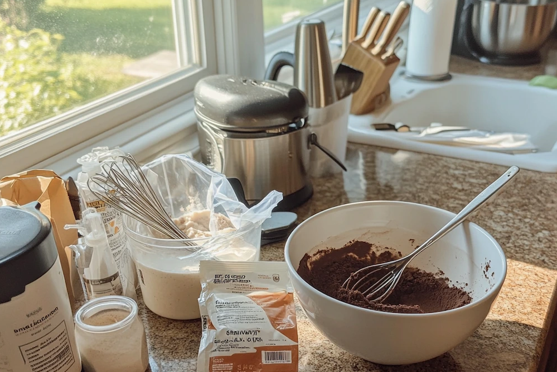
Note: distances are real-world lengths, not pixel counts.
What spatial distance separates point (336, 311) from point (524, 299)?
32cm

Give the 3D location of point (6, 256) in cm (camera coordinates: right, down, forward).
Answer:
(-22, 6, 45)

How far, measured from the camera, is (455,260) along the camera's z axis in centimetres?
70

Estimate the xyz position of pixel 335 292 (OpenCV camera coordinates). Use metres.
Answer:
(0.07, 0.13, 0.64)

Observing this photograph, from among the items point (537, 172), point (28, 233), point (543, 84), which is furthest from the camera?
point (543, 84)

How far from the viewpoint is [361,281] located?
679 millimetres

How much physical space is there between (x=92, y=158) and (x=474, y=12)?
1431mm

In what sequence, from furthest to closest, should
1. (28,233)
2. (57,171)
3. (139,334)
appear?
(57,171) > (139,334) > (28,233)

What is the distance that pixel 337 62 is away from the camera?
1.32 meters

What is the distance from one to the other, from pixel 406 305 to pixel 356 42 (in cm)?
82

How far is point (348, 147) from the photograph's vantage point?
1213mm

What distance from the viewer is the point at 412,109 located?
1.49 metres

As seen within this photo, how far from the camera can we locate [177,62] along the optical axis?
121cm

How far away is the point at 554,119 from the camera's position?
4.82ft

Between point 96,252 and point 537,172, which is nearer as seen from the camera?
point 96,252

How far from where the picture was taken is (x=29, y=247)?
1.51 ft

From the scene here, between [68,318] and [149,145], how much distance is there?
20.2 inches

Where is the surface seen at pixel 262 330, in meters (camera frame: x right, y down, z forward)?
(-0.02, 0.16, 0.58)

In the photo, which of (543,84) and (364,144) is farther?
(543,84)

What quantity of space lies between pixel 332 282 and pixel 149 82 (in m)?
0.65

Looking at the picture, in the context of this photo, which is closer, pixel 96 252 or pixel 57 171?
pixel 96 252

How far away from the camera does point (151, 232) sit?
2.29 ft

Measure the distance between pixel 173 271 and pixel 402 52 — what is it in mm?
1342
